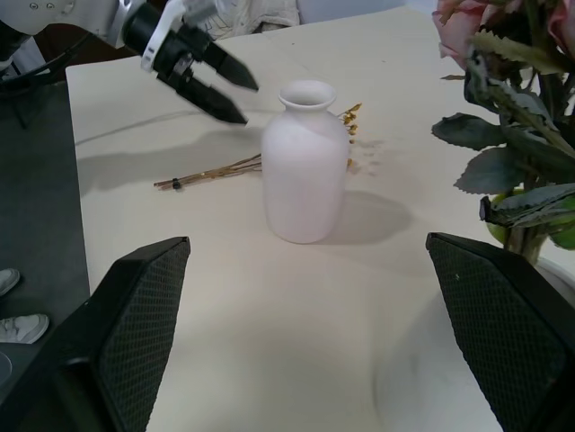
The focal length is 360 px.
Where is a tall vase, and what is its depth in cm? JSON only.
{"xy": [306, 139], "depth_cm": 27.4}
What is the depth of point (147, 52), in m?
0.332
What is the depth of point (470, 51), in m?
0.131
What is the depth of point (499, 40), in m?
0.119
